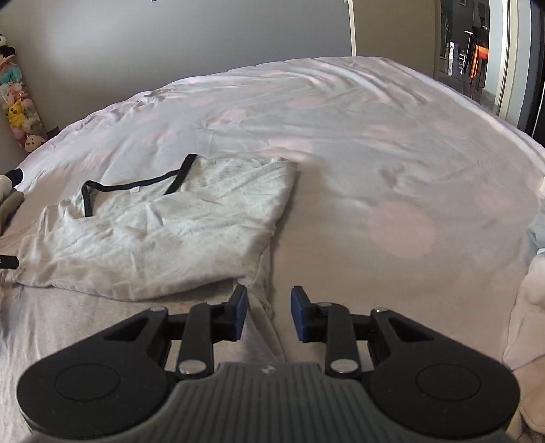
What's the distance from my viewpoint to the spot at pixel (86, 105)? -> The depth is 55.5 in.
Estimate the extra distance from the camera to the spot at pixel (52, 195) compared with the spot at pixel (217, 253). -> by 6.9 in
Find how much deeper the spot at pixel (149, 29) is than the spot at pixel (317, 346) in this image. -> About 40.1 in.
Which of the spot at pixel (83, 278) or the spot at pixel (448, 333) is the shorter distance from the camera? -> The closer one is the spot at pixel (448, 333).
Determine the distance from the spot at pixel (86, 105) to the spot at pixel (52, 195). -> It comes to 62.3 in.
